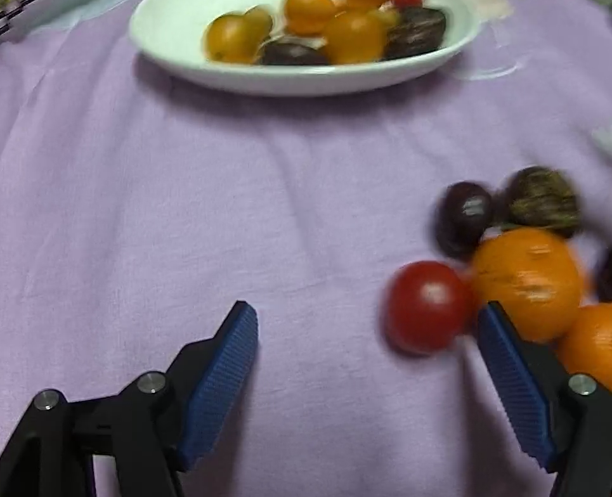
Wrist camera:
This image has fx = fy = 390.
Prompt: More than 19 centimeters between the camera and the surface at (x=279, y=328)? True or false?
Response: False.

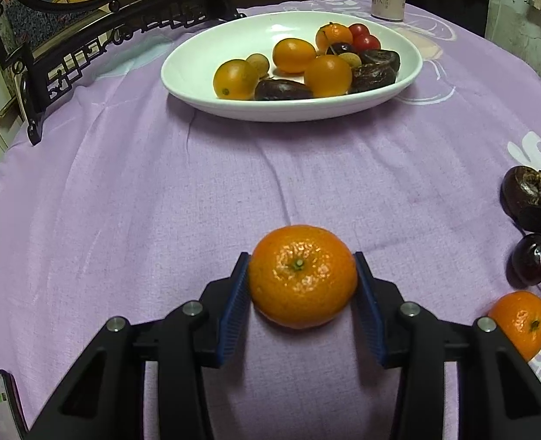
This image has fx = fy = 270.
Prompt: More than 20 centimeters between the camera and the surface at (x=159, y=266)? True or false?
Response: False.

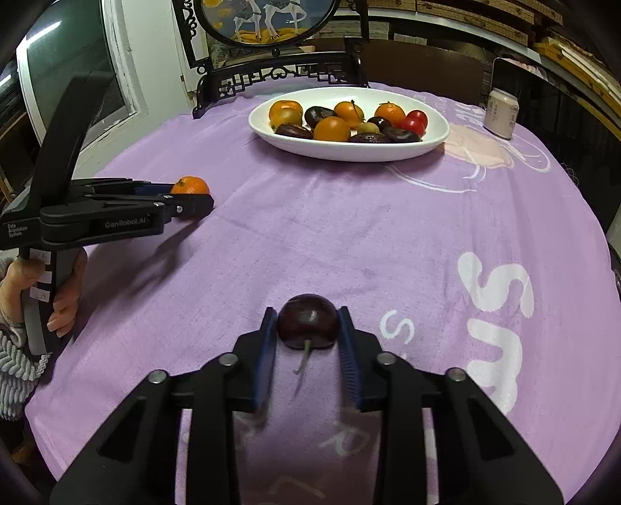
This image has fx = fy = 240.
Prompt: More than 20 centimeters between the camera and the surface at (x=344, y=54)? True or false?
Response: True.

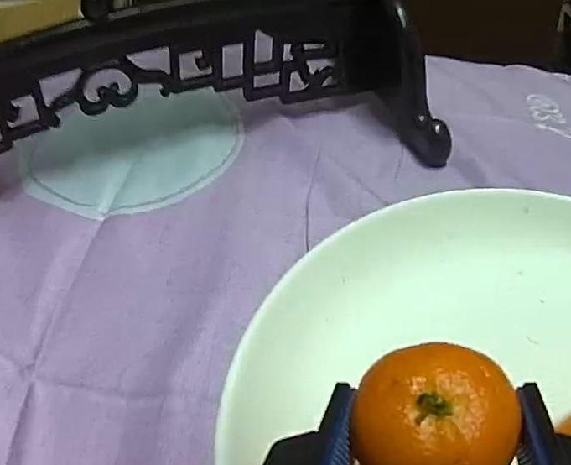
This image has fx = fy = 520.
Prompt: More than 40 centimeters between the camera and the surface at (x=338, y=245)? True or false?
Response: False.

